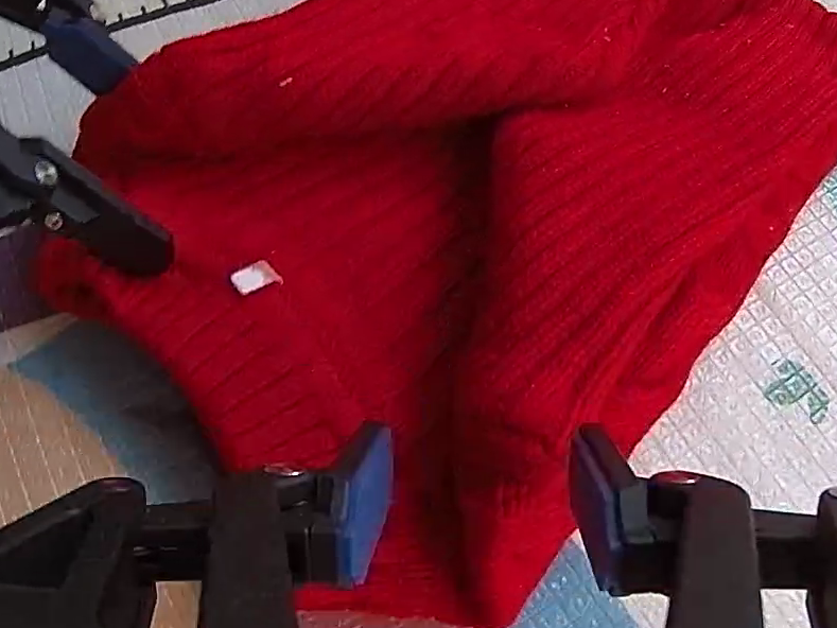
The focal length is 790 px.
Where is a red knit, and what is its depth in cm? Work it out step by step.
Pixel: (517, 163)
Opposite edges: (221, 30), (689, 372)
Apparent size = √((689 − 221)² + (372 − 30)²) = 580 px
Actual size ≈ 17.0 cm
Depth = focal length × actual size ÷ apparent size = 790 × 17.0 ÷ 580 = 23.2 cm
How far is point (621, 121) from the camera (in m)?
0.257
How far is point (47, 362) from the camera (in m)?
0.207
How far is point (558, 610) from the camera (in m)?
0.194
